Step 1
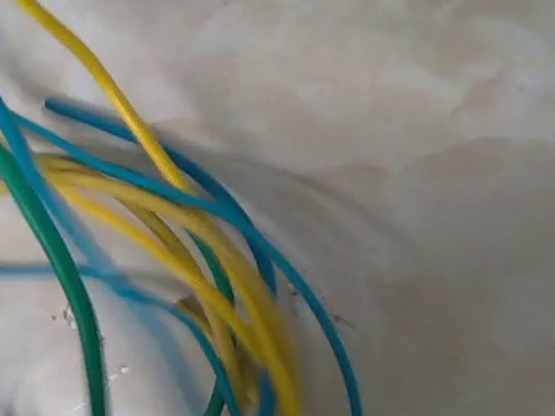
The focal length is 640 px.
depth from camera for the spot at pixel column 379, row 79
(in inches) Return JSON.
{"value_in": 5.1}

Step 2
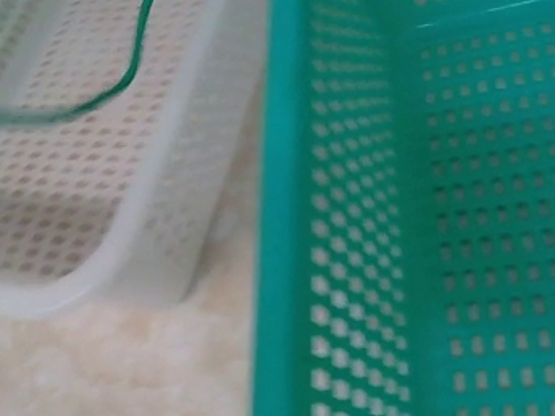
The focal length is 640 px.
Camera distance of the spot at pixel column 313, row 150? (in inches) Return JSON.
{"value_in": 9.0}

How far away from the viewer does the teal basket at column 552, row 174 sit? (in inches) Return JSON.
{"value_in": 11.4}

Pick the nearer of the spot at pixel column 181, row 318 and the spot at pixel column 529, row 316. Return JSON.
{"value": "spot at pixel column 529, row 316"}

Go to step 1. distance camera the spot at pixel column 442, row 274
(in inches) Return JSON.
{"value_in": 4.8}

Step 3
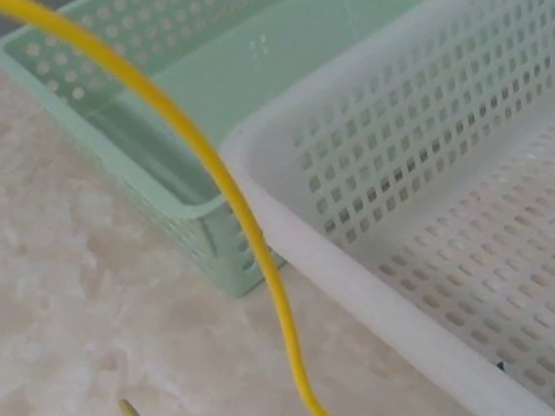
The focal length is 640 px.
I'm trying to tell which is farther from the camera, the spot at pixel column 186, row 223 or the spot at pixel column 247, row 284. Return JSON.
{"value": "spot at pixel column 247, row 284"}

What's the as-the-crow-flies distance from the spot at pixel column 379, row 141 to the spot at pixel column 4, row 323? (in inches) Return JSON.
{"value_in": 9.6}

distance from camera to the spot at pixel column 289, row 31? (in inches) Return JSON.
{"value_in": 21.5}

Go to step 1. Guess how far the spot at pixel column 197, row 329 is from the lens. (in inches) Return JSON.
{"value_in": 5.2}

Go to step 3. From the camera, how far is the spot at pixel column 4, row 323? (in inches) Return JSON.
{"value_in": 14.8}

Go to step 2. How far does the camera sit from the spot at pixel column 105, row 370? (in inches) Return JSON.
{"value_in": 12.7}

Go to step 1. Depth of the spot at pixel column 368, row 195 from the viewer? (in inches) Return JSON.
{"value_in": 5.0}

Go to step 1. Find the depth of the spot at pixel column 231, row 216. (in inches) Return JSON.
{"value_in": 5.2}

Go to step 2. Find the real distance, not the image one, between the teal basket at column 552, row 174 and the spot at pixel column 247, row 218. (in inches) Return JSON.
{"value_in": 5.9}

